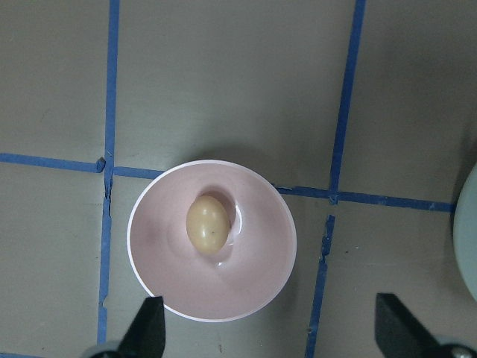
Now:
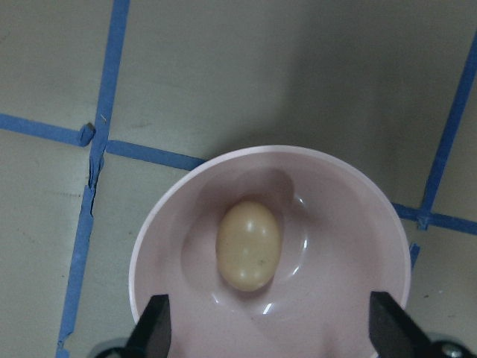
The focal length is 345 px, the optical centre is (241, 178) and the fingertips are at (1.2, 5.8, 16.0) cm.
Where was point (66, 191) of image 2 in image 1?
[93, 202]
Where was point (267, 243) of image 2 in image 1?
[216, 220]
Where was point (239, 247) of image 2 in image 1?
[198, 225]
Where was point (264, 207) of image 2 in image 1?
[214, 199]
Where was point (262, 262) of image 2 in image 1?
[213, 233]
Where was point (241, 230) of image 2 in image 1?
[199, 214]
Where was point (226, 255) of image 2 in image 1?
[191, 231]
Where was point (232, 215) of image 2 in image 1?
[194, 206]
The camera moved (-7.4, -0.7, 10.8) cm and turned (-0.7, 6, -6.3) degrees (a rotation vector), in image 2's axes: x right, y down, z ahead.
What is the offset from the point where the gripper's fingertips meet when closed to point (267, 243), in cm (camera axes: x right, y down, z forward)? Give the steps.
In image 1: (216, 220)
Lens distortion: small
Corrected for the turn = (216, 220) rotated by (0.7, -6, 6.3) degrees = (175, 211)
Shift in x = 175 − 267 = -92 px
Pixels from centre = 175 − 241 = -66 px
Depth = (focal length × move right − pixels from centre × move ahead) ÷ shift = (345 × (-7.4) − (-66) × 10.8) ÷ (-92) = (-2553 − (-712.8)) ÷ (-92) = -1840.2 ÷ (-92) = 20.0 cm
Right of the camera = (x − centre x) × depth ÷ focal length = (267 − 241) × 20.0 ÷ 345 = 1.5 cm
Down from the camera = (y − centre y) × depth ÷ focal length = (243 − 178) × 20.0 ÷ 345 = 3.8 cm
From the fingertips = (right, down, depth) − fingertips = (1.5, 3.8, 20.0) − (1.2, 5.8, 16.0) = (0.3, -2.0, 4.0) cm
Between the fingers? no
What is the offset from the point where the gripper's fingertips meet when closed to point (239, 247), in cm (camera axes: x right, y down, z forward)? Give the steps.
In image 1: (198, 225)
Lens distortion: small
Corrected for the turn = (198, 225) rotated by (0.7, -6, 6.3) degrees = (156, 214)
Shift in x = 156 − 239 = -83 px
Pixels from centre = 156 − 241 = -85 px
Depth = (focal length × move right − pixels from centre × move ahead) ÷ shift = (345 × (-7.4) − (-85) × 10.8) ÷ (-83) = (-2553 − (-918)) ÷ (-83) = -1635 ÷ (-83) = 19.7 cm
Right of the camera = (x − centre x) × depth ÷ focal length = (239 − 241) × 19.7 ÷ 345 = -0.1 cm
Down from the camera = (y − centre y) × depth ÷ focal length = (247 − 178) × 19.7 ÷ 345 = 3.9 cm
From the fingertips = (right, down, depth) − fingertips = (-0.1, 3.9, 19.7) − (1.2, 5.8, 16.0) = (-1.3, -1.9, 3.7) cm
Between the fingers? no
